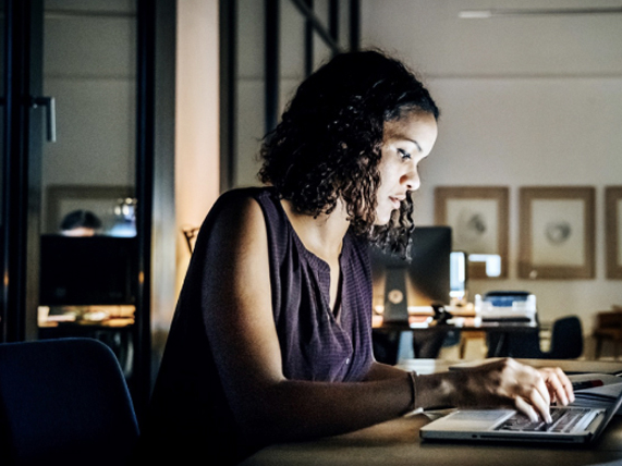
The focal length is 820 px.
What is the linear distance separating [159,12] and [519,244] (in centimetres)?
571

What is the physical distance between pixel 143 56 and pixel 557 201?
5.88m

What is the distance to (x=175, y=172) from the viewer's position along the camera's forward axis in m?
3.42

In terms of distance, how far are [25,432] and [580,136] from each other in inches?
300

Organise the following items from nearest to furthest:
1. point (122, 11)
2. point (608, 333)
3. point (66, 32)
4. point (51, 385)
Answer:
point (51, 385)
point (66, 32)
point (122, 11)
point (608, 333)

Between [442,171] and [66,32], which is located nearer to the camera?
[66,32]

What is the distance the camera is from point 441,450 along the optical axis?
113 cm

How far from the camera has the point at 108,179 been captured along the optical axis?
19.5 ft

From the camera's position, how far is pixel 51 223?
515 centimetres

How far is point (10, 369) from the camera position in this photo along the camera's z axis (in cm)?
129

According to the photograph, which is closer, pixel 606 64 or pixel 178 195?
pixel 178 195

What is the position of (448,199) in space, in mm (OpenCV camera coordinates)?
(1374, -333, 8231)

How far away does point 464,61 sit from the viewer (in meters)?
8.27

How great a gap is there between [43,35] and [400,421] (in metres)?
1.85

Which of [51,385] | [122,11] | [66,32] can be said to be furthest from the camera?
[122,11]

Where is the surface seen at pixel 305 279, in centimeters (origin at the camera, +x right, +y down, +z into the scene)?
(-1, 8, 150)

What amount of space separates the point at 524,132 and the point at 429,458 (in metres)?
7.51

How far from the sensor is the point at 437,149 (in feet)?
27.2

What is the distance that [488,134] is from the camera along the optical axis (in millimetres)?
8250

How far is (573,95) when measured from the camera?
816 cm

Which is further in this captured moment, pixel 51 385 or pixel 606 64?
pixel 606 64

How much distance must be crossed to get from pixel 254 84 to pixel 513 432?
151 inches

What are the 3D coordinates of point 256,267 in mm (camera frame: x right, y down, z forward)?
(-89, 56, 1344)
